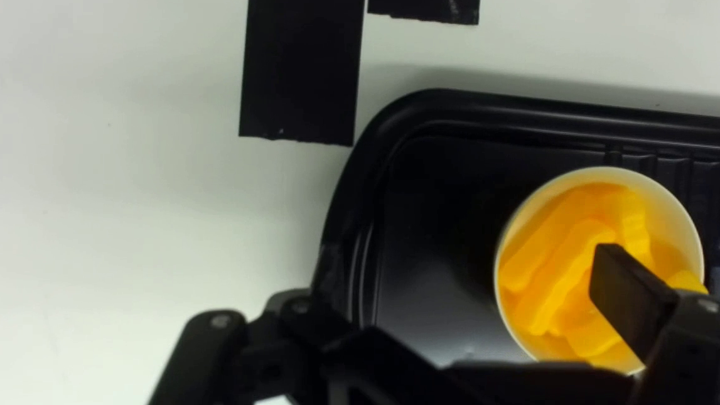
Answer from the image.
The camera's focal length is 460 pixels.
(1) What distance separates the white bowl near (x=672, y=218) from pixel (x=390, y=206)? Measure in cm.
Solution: Approx. 11.0 cm
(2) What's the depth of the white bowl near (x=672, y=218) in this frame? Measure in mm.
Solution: Approx. 171 mm
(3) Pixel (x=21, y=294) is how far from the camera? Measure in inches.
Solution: Approx. 7.9 in
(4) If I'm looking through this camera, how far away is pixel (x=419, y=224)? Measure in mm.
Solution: Approx. 203 mm
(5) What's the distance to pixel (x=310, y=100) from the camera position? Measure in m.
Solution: Approx. 0.201 m
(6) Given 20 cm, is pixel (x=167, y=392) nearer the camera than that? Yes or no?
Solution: Yes
